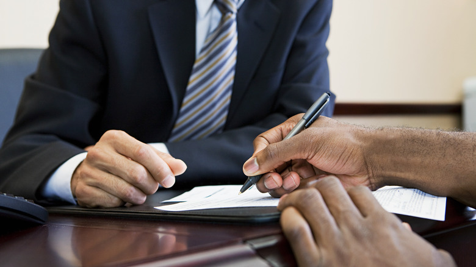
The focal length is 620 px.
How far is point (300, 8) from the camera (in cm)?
86.4
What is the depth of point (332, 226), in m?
0.401
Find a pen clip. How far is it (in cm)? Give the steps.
Position in the image: (317, 114)
Edge pixels: (306, 127), (329, 98)
Span in pixels = √((329 - 306)² + (127 - 98)²) = 37 px
Real span ≈ 3.7 cm
Distance = focal length × real span / span in pixels = 620 × 3.7 / 37 = 62.0 cm
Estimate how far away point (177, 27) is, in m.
0.841
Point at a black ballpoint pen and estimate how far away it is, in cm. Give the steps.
Position in the image: (296, 130)
Edge pixels: (239, 194), (329, 94)
Span in pixels = √((329 - 239)² + (194 - 94)²) = 135 px
Real span ≈ 13.3 cm
Distance = focal length × real span / span in pixels = 620 × 13.3 / 135 = 61.1 cm
